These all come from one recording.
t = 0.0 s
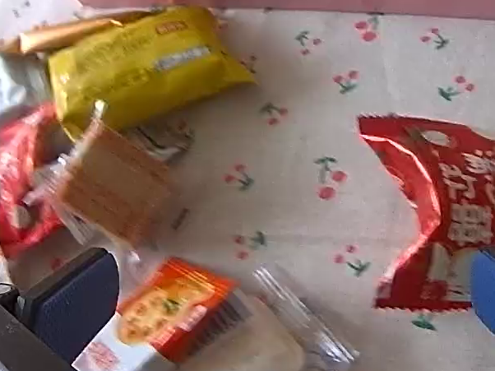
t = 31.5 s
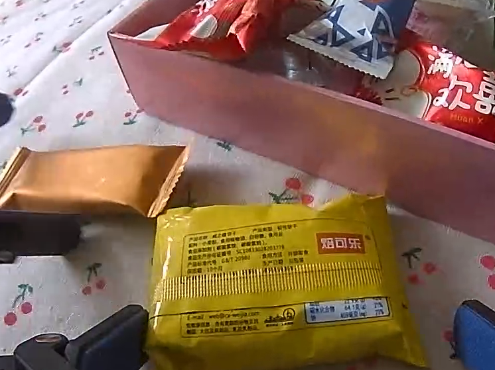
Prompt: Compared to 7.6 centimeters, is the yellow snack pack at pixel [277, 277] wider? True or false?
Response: False

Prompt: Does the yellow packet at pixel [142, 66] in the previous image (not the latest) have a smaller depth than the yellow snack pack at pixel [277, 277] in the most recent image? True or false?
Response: False

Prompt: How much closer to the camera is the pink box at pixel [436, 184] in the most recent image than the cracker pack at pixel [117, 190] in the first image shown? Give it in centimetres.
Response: 6.4 centimeters

